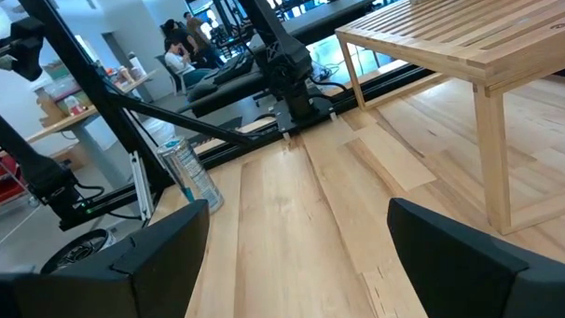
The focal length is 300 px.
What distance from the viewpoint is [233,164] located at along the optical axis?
64.8cm

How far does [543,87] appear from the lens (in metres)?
0.45

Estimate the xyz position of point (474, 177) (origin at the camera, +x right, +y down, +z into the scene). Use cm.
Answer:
(22.0, 2.1, 35.1)

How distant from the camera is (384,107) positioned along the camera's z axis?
593 mm

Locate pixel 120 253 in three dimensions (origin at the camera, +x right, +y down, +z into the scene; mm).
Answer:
(-36, 21, 65)

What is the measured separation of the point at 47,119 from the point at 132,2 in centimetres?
292.1

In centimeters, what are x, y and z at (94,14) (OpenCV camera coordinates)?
(-272.4, -209.7, 423.7)

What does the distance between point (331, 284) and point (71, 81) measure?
2.79 m

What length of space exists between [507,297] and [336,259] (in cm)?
28.2

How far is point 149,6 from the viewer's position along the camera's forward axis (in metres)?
4.44

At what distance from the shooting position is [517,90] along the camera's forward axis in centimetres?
46.5

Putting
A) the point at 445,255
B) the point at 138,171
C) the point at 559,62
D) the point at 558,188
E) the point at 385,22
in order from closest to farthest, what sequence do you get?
the point at 445,255
the point at 559,62
the point at 558,188
the point at 385,22
the point at 138,171

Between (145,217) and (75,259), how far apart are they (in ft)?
1.25

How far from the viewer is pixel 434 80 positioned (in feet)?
1.98

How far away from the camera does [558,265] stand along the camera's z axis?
0.06 metres

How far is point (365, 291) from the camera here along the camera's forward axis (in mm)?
284

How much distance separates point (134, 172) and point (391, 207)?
628 mm

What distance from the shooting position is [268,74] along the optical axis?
62.0 cm

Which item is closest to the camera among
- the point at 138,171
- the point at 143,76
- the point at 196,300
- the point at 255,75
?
the point at 196,300

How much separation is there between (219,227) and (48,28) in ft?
1.54

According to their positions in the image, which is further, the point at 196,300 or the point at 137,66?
the point at 137,66

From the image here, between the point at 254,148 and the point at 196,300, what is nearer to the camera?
the point at 196,300

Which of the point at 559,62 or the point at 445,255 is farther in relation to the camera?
the point at 559,62
